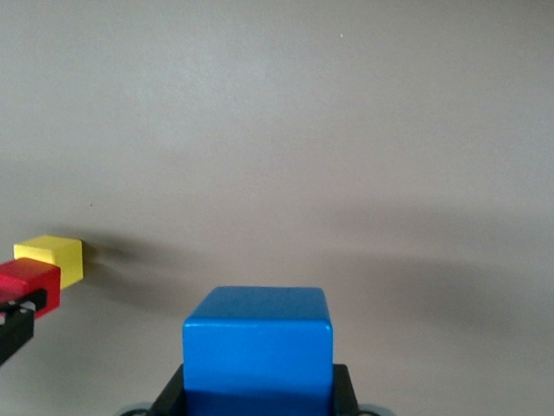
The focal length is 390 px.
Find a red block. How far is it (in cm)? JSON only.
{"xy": [8, 281], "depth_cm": 38.0}
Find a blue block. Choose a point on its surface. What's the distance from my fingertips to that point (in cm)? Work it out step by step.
Where the fingertips would meet: pixel (265, 386), depth ≈ 16.4 cm
Blue block: pixel (256, 342), depth ≈ 12.8 cm
Ahead = object depth − fingertip depth = 12.8 − 16.4 = -3.6 cm
Right of the fingertips ≈ -0.1 cm
Down from the fingertips ≈ -2.7 cm
Total distance = √(ahead² + right² + down²) = √((-3.6)² + (-0.1)² + (-2.7)²) = 4.5 cm
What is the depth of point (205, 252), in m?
0.452
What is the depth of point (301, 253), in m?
0.437
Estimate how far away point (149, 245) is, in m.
0.458
